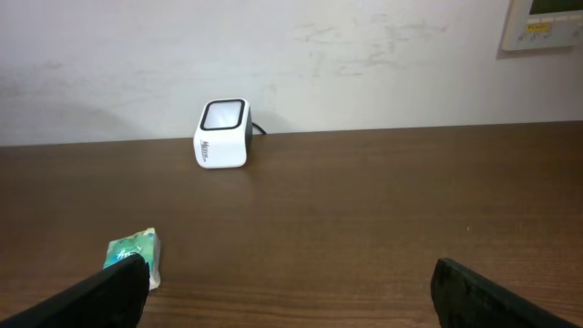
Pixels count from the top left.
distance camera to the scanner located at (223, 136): 49.3 centimeters
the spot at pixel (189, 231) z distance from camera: 38.0 centimeters
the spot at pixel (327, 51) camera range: 54.0 centimeters
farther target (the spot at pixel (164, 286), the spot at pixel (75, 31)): The spot at pixel (75, 31)
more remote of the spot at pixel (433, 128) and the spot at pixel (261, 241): The spot at pixel (433, 128)
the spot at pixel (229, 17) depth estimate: 52.4 centimeters
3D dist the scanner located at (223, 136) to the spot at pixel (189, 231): 17.6 centimeters
